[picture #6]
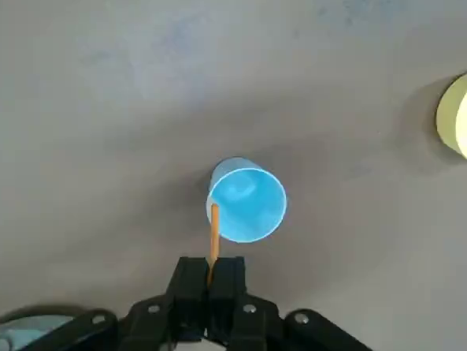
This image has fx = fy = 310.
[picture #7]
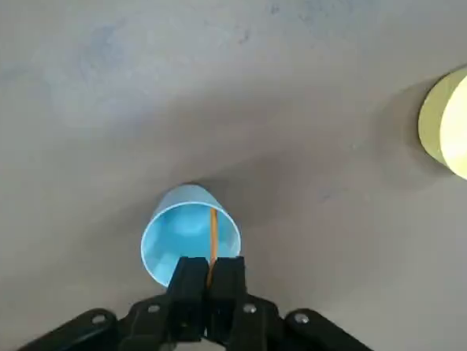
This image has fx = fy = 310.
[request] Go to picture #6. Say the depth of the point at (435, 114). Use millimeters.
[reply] 372
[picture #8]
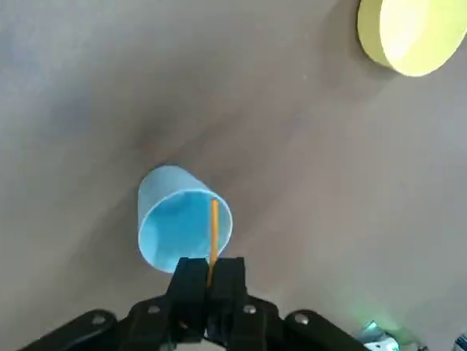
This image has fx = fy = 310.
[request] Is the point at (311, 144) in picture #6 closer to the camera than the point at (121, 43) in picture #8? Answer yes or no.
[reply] No
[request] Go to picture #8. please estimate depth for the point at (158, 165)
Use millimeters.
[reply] 296
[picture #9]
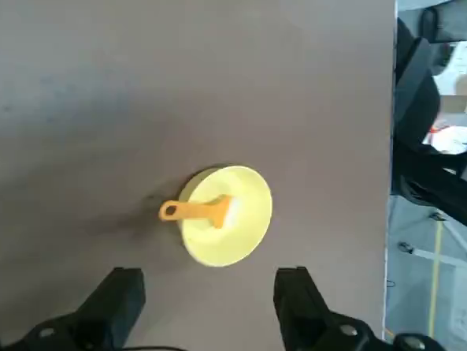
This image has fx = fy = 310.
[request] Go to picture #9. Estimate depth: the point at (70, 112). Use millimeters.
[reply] 276
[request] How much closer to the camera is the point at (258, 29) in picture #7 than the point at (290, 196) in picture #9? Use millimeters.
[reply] 180
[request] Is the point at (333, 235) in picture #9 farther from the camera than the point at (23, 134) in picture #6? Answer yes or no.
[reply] Yes
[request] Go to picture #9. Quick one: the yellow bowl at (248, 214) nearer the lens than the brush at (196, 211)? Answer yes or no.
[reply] No
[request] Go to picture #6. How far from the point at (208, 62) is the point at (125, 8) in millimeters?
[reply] 95
